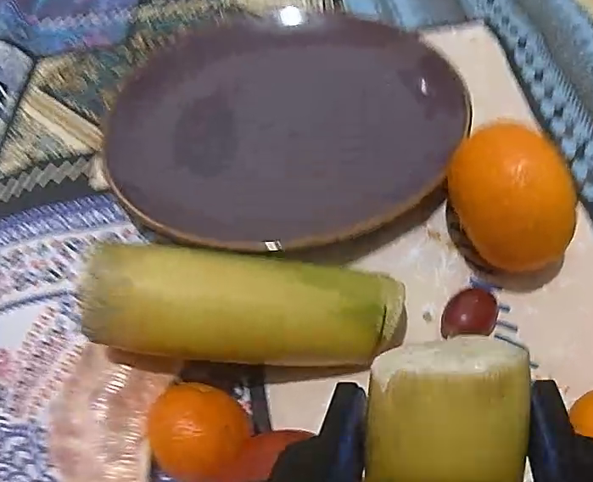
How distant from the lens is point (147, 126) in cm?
27.4

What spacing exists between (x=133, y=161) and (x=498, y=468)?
21.9 cm

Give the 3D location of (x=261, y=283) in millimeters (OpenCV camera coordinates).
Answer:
(-12, 14, 177)

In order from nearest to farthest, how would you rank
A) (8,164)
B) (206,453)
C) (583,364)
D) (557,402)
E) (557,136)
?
(557,402), (206,453), (583,364), (557,136), (8,164)

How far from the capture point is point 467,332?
19.0cm

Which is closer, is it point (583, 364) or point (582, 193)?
point (583, 364)

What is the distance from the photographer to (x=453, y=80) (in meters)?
0.273

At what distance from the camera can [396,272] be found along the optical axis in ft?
0.718

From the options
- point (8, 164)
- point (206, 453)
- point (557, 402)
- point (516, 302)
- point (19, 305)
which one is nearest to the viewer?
point (557, 402)

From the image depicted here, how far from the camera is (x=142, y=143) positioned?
0.265 metres

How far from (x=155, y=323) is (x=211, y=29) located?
0.724 ft

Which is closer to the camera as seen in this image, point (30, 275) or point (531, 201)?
point (531, 201)

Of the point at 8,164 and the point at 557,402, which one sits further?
the point at 8,164

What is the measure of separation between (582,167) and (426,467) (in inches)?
8.31

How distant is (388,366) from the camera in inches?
4.43

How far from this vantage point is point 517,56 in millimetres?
298

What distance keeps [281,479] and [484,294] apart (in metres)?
0.135

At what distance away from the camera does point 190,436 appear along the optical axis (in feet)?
0.527

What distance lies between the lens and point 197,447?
16.0 centimetres

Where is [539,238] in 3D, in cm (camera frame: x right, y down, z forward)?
(9.2, -0.1, 18.3)

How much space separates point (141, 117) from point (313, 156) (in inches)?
3.98

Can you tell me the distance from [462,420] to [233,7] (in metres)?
0.367

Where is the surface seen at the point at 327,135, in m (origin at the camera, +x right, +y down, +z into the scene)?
(0.015, -0.055, 0.271)
